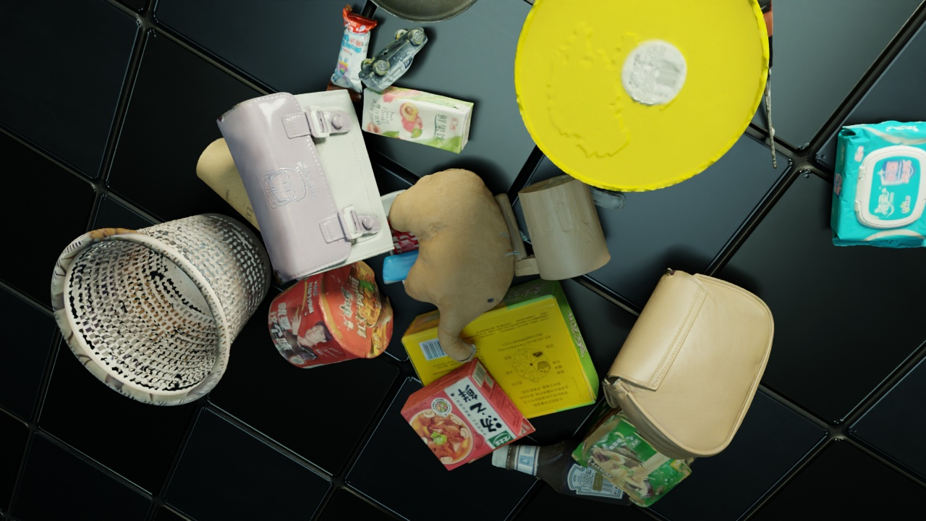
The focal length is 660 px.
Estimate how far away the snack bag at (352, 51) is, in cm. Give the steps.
Opposite edges: (371, 3), (351, 97)
Real size ≈ 11.2 cm
Apparent size = sqrt((371 - 351)^2 + (97 - 3)^2) = 96 px
Distance = focal length * real size / apparent size = 660 * 11.2 / 96 = 77.0 cm
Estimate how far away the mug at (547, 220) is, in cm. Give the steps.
Opposite edges: (540, 181), (568, 279)
Real size ≈ 11.8 cm
Apparent size = sqrt((568 - 540)^2 + (279 - 181)^2) = 102 px
Distance = focal length * real size / apparent size = 660 * 11.8 / 102 = 76.4 cm
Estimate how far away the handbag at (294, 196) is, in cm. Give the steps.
Opposite edges: (273, 93), (327, 270)
Real size ≈ 21.0 cm
Apparent size = sqrt((327 - 273)^2 + (270 - 93)^2) = 185 px
Distance = focal length * real size / apparent size = 660 * 21.0 / 185 = 74.9 cm
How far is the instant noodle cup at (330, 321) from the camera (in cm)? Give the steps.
Opposite edges: (270, 336), (389, 301)
Real size ≈ 16.0 cm
Apparent size = sqrt((389 - 270)^2 + (336 - 301)^2) = 124 px
Distance = focal length * real size / apparent size = 660 * 16.0 / 124 = 85.2 cm
